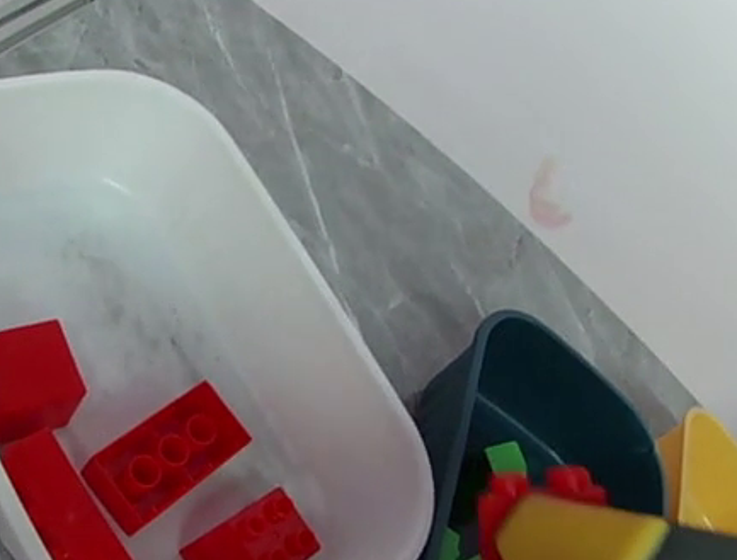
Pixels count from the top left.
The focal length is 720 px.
Tell me which of the teal tray @ <521, 351> and the white tray @ <102, 196> sits nearer to the lens.
A. the white tray
B. the teal tray
A
i need the depth for the spot at <652, 2>
A. 18.0 inches
B. 10.1 inches
C. 5.7 inches
D. 3.2 inches
A
The spot at <664, 422> vs the spot at <249, 43>, which is nearer the lens?
A. the spot at <249, 43>
B. the spot at <664, 422>
A
How far off is the spot at <484, 215> from whoever took this picture?
A. 9.0 inches
B. 22.0 inches
C. 14.0 inches
D. 5.7 inches
B
What's the z-distance of the spot at <354, 346> from the camera?
A. 11.5 inches
B. 23.7 inches
A
What's the straight distance from the spot at <249, 43> over to the white tray @ <102, 196>?
A. 8.5 inches
B. 13.1 inches
A
i need the depth for the spot at <554, 392>
A. 97.4 inches
B. 53.6 inches
C. 29.5 inches
D. 16.2 inches
D
I need the actual distance from the spot at <664, 422> to the teal tray @ <521, 351>, not the on-screen one.
A. 10.2 inches
B. 5.4 inches
A
